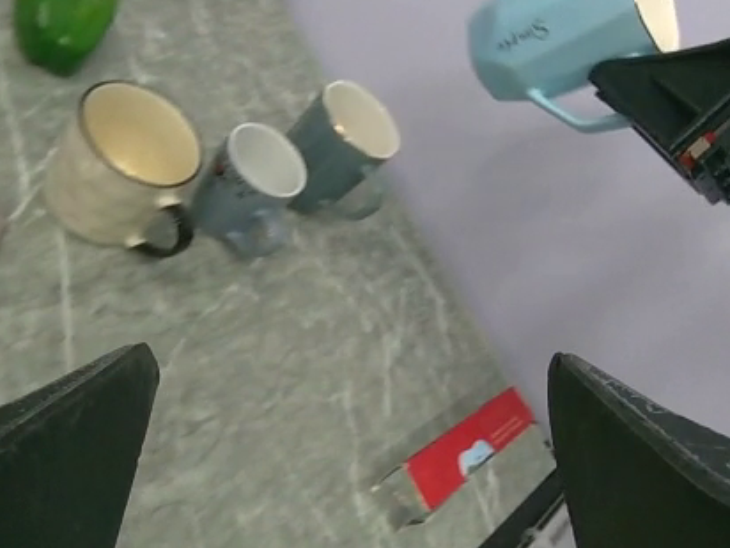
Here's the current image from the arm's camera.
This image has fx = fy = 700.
Which is farther from the spot the photo was taken from, the spot at pixel <119, 543> or the spot at pixel <481, 357>?
A. the spot at pixel <481, 357> B. the spot at pixel <119, 543>
Answer: A
distance from camera to the spot at pixel <723, 516>?
A. 0.072 m B. 0.037 m
Answer: A
What distance separates the spot at pixel <204, 132> from the camera?
A. 0.373 m B. 1.119 m C. 0.646 m
Answer: C
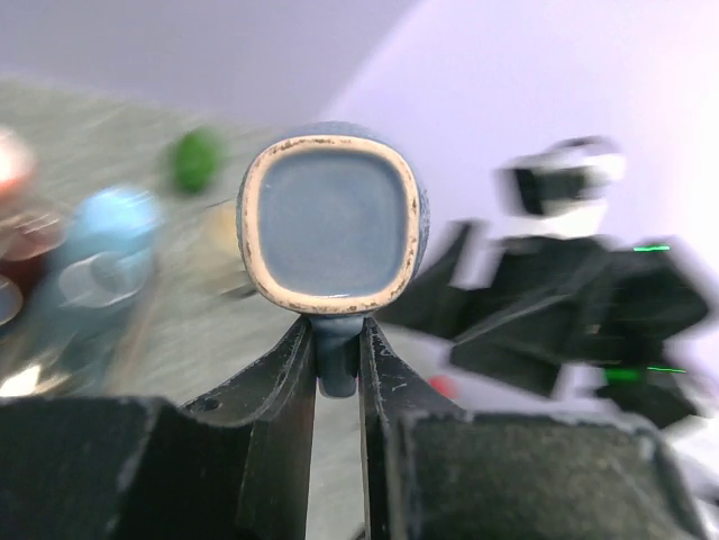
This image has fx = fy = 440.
Which is farther from the spot the photo was taken from, the spot at pixel <552, 188> or the spot at pixel <394, 196>?
A. the spot at pixel <394, 196> B. the spot at pixel <552, 188>
Answer: B
distance from camera to the spot at pixel <184, 218>?
A. 0.637 m B. 6.754 m C. 1.400 m D. 3.074 m
Answer: A
What distance separates the spot at pixel <199, 275> from the camera?
A. 1.047 m B. 0.559 m
Answer: B
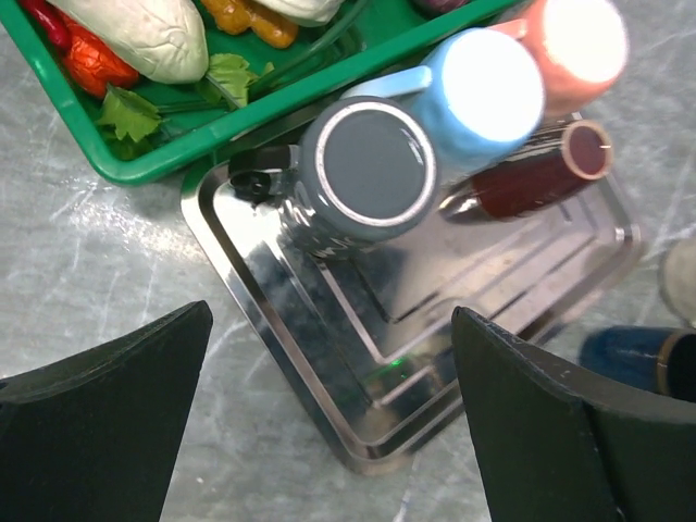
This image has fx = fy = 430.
Which is farther from the spot the photo was taken from, the spot at pixel <430, 227> or the spot at pixel <147, 278>?
A. the spot at pixel <430, 227> B. the spot at pixel <147, 278>
Answer: A
distance from camera to the spot at pixel <475, 285>?
A. 0.741 m B. 0.348 m C. 0.508 m
Answer: B
What distance separates the spot at pixel <237, 134> from the camera?
A. 0.245 m B. 0.375 m C. 0.159 m
Answer: A
